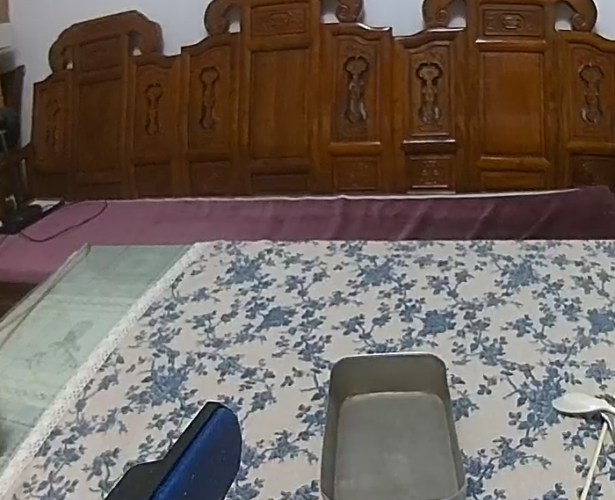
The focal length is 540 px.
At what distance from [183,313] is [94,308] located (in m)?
0.183

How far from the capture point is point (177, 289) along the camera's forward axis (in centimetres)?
90.2

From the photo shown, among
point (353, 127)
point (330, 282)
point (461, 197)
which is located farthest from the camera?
point (353, 127)

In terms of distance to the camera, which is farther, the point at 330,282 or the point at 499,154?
the point at 499,154

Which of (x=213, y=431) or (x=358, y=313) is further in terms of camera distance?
(x=358, y=313)

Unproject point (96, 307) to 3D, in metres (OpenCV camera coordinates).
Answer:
(-0.369, 0.095, 0.879)

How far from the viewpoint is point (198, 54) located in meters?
1.695

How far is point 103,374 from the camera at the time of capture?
0.699 meters

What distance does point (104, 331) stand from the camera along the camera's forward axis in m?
0.806

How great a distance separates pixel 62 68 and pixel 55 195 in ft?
1.540

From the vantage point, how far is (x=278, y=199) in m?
1.621

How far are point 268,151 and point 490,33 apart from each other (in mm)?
764

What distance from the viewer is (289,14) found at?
5.187 feet

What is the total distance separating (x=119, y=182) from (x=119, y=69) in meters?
0.392

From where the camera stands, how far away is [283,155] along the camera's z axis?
166.4cm

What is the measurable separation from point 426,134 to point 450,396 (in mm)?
1133

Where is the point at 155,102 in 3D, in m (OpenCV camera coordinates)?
(-0.539, -0.489, 1.762)

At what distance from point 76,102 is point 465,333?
5.647ft

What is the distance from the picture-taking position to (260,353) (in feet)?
2.313

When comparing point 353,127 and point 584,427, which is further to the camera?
point 353,127

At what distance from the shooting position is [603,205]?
4.289 ft

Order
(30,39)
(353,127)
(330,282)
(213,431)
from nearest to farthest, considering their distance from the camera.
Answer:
(213,431) → (330,282) → (353,127) → (30,39)

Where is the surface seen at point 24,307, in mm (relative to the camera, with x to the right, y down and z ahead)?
(-541, 102, 911)
